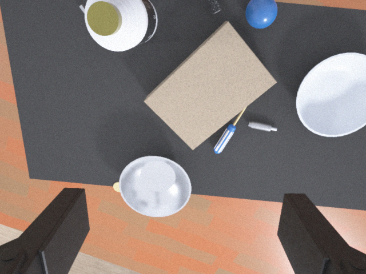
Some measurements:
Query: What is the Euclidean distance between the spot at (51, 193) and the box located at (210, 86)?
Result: 359 mm
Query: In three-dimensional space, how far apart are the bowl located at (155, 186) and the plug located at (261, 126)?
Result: 212 mm
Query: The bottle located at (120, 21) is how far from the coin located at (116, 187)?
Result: 312 mm
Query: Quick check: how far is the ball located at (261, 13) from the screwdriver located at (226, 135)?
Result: 181 mm
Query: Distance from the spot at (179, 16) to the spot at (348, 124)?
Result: 296 mm
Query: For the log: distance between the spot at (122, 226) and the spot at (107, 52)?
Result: 328 mm
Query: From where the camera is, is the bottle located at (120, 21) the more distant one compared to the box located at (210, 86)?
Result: no
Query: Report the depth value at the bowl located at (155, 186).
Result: 482 mm
